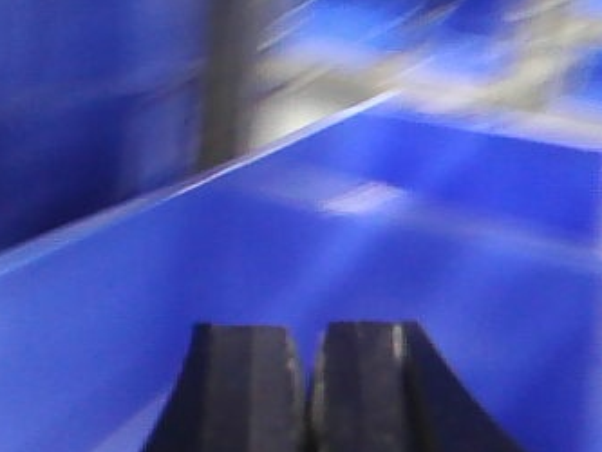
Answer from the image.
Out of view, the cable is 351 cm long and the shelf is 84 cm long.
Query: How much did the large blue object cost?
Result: The photo can't show what the blue object cost.
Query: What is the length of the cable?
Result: 351 cm
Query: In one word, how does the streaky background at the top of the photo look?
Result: Blurry
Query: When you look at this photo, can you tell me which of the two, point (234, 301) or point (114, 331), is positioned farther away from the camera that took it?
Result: Point (234, 301)
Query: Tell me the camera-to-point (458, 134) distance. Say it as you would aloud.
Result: One hundred four centimetres
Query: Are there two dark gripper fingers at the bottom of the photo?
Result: Yes, two dark fingers are visible at the bottom.
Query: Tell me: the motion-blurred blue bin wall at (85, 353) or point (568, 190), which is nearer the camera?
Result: The motion-blurred blue bin wall at (85, 353)
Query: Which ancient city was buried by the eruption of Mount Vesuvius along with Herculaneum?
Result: Pompeii
